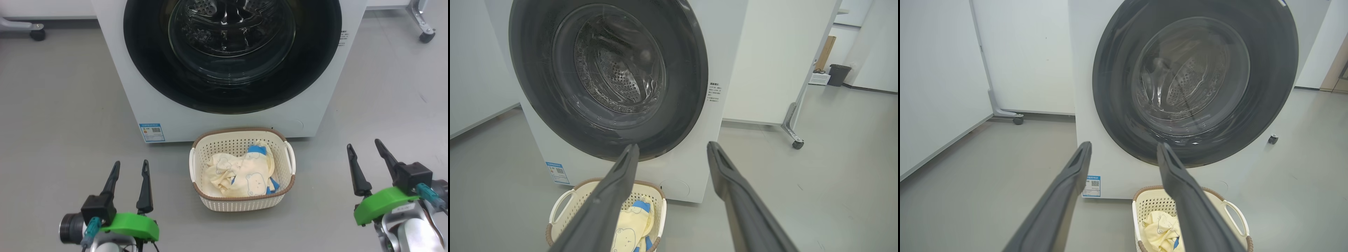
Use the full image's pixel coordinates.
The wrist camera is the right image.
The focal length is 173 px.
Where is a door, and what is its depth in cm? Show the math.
Pixel: (1116, 63)
Edges: (1092, 83), (1292, 83)
Apparent size = 1292 - 1092 = 200 px
True size: about 46.2 cm
Depth = focal length * true size / apparent size = 173 * 46.2 / 200 = 40.0 cm
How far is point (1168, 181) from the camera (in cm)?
8.6
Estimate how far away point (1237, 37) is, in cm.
37.5
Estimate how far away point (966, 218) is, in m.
0.545
